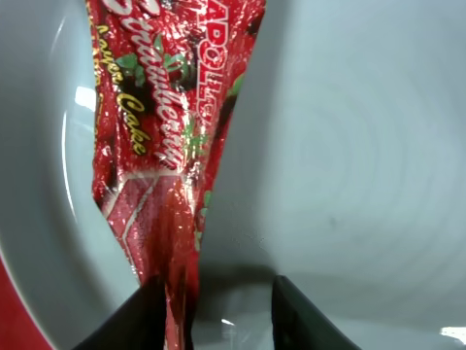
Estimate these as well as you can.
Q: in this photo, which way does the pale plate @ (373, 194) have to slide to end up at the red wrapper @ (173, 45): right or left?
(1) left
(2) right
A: 1
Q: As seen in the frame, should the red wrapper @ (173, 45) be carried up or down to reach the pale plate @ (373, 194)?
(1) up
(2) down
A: 2
